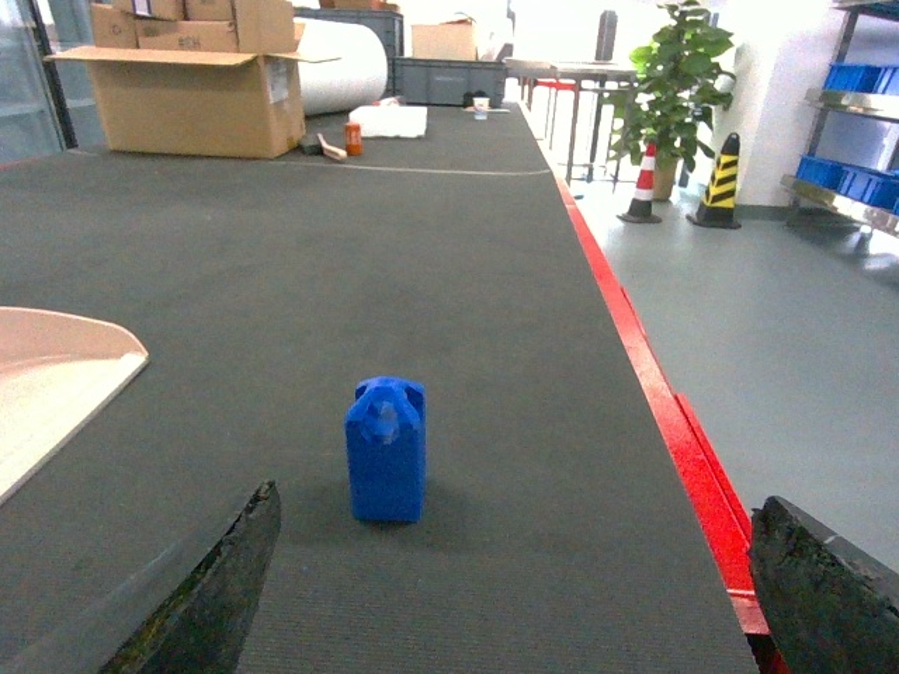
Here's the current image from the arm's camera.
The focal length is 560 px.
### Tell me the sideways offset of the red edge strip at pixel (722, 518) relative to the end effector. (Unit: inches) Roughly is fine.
right: 6

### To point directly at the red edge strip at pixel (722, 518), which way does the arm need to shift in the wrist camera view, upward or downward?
down

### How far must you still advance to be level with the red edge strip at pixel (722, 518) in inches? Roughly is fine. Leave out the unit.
8

